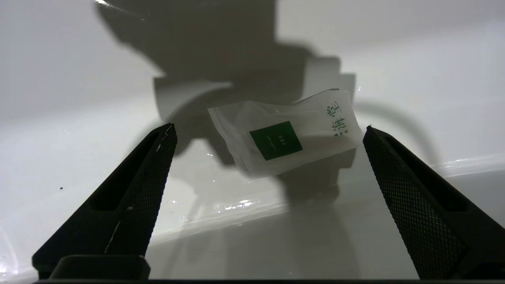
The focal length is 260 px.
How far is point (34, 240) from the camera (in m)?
0.198
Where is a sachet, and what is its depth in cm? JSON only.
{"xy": [285, 136], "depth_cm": 17.1}
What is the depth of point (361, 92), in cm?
18.2
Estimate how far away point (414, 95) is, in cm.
18.7
